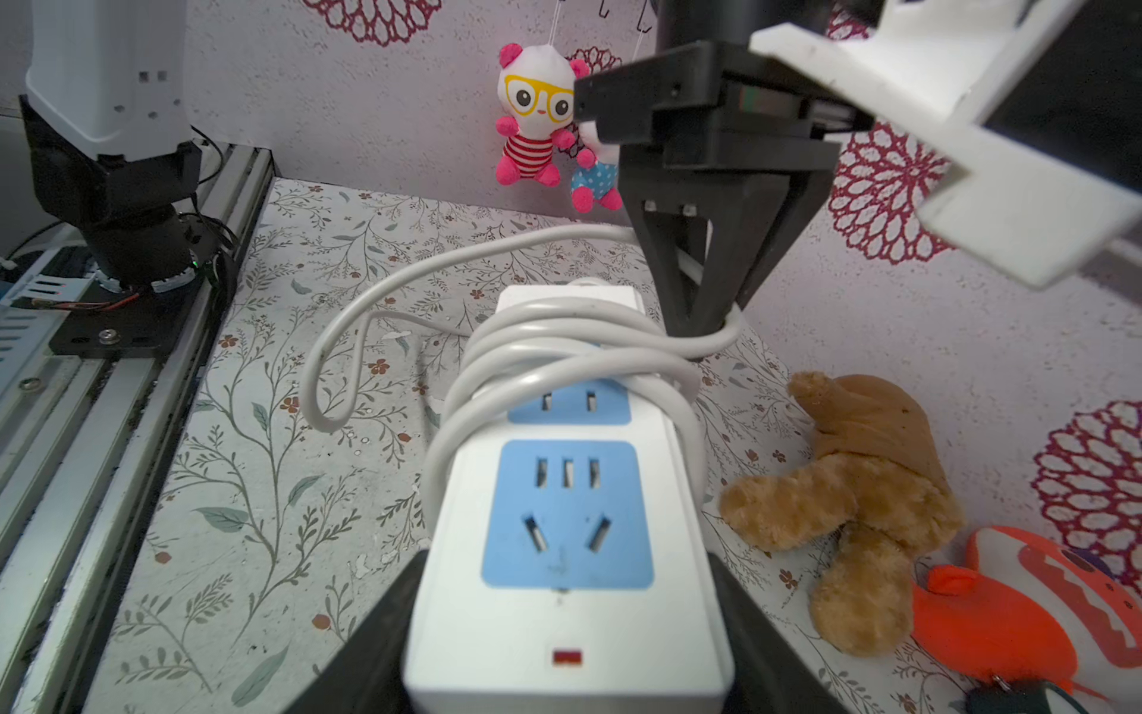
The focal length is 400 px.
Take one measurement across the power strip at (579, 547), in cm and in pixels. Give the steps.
Actual span ≈ 5.4 cm
Opposite edges: (432, 547), (703, 547)
Span in pixels = 703 - 432 = 271 px
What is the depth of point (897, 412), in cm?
42.6
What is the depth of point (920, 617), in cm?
35.4
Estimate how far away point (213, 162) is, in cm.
55.4
